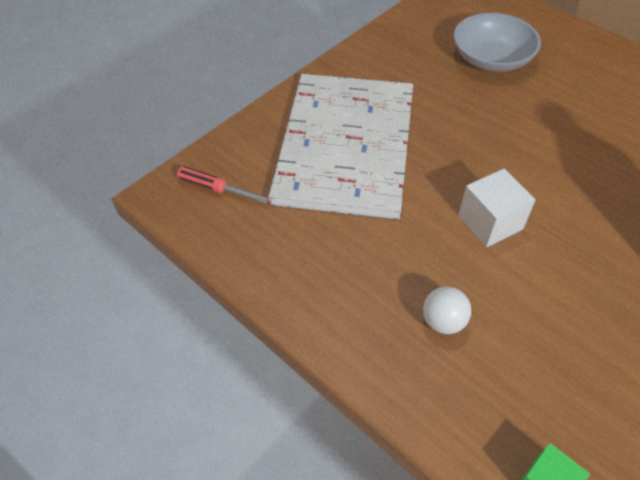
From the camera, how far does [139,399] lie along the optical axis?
1.351 m

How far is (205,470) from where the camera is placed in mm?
1258

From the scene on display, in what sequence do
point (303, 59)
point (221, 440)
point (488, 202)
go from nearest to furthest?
point (488, 202)
point (221, 440)
point (303, 59)

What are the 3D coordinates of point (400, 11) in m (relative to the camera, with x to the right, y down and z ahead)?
(0.107, -0.305, 0.803)

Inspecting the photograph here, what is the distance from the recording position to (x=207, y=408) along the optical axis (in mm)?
1337

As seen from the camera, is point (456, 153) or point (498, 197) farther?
point (456, 153)

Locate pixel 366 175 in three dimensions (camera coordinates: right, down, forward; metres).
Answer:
(0.047, -0.066, 0.615)

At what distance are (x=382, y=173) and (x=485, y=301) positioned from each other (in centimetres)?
16.8

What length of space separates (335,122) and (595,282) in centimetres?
30.9

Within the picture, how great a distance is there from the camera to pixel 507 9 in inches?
31.61

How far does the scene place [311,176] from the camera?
0.615 m

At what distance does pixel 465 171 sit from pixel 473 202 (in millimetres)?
80

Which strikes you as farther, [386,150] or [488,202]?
[386,150]

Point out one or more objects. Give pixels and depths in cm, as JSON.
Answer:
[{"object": "screwdriver", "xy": [212, 183], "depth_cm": 60.9}, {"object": "book", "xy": [345, 147], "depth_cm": 63.9}]

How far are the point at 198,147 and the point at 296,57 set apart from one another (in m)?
1.504

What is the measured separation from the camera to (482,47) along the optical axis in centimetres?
74.9

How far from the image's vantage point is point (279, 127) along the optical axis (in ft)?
2.214

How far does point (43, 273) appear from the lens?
155.5 cm
